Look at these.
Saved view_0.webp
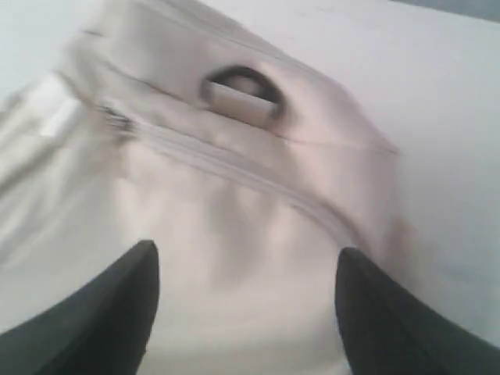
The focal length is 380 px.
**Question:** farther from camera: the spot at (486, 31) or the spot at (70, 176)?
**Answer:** the spot at (486, 31)

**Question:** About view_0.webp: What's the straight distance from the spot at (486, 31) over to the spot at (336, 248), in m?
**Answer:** 0.299 m

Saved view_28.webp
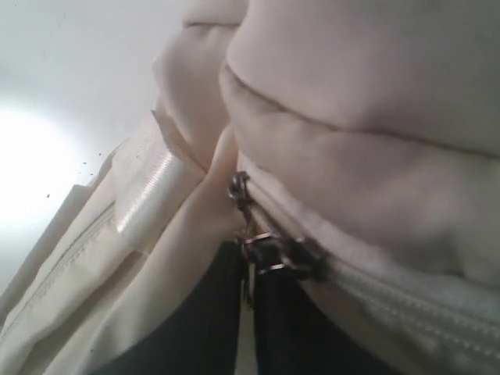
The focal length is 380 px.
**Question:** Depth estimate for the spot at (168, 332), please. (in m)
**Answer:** 0.071 m

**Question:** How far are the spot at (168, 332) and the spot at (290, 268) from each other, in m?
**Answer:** 0.037 m

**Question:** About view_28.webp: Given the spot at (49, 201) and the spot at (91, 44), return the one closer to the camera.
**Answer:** the spot at (49, 201)

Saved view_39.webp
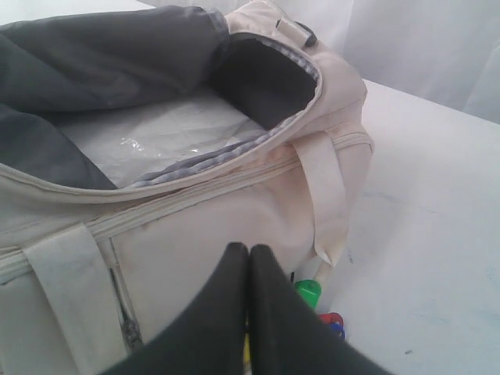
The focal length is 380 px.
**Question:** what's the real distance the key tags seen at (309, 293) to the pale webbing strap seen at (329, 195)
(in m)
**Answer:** 0.099 m

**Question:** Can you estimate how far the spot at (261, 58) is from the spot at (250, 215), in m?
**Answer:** 0.201 m

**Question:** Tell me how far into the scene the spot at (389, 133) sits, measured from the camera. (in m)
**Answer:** 0.583 m

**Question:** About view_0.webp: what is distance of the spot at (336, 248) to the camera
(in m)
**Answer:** 0.217 m

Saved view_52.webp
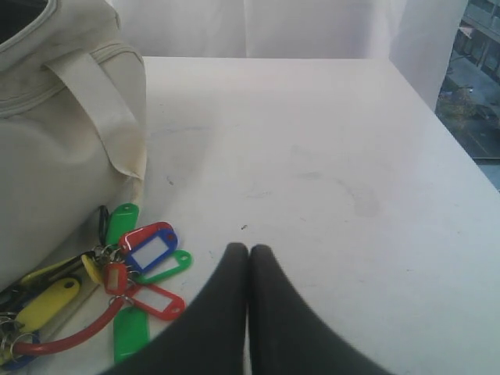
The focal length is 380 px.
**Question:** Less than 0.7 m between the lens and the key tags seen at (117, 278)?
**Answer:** yes

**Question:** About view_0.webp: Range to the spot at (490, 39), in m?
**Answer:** 0.372 m

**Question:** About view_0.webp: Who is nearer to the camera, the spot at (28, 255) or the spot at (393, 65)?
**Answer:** the spot at (28, 255)

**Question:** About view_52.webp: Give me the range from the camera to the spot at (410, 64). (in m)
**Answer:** 0.759 m

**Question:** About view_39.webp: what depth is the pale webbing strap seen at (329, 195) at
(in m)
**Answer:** 0.358 m

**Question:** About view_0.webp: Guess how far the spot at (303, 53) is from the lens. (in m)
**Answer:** 0.403 m

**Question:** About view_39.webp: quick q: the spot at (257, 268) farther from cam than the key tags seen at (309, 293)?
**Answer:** no

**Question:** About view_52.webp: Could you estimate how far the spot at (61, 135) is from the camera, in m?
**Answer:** 0.323 m

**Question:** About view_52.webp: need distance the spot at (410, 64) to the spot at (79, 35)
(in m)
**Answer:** 0.625 m

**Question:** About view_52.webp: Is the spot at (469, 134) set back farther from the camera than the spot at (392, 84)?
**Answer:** yes

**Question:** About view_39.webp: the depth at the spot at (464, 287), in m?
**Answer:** 0.413 m

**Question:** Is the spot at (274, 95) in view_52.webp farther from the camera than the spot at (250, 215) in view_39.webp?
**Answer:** yes

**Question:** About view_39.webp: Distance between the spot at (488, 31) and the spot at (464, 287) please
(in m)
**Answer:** 0.445 m

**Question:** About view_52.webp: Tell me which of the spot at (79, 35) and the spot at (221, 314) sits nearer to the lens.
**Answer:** the spot at (221, 314)

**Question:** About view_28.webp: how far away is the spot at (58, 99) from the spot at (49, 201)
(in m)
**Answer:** 0.117 m

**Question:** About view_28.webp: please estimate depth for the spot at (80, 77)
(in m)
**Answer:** 0.400 m

